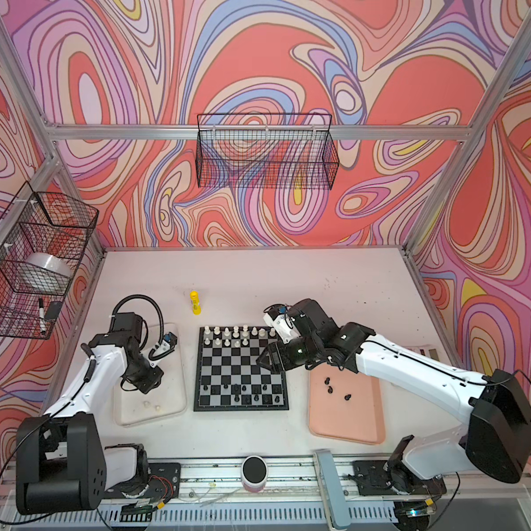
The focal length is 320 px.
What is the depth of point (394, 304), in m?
1.085
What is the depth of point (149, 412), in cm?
84.8
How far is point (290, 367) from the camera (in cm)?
70.8
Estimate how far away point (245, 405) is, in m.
0.846
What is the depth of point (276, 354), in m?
0.704
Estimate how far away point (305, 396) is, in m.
0.881
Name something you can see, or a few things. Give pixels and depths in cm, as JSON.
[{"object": "black pink round speaker", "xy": [254, 470], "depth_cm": 71.8}, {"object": "grey blue rail bracket", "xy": [331, 490], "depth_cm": 69.1}, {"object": "clear tape roll", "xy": [53, 266], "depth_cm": 72.9}, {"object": "yellow glue stick", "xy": [196, 308], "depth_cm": 102.7}]
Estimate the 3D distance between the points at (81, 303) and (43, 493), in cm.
81.1
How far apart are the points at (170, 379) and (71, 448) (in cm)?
49.8
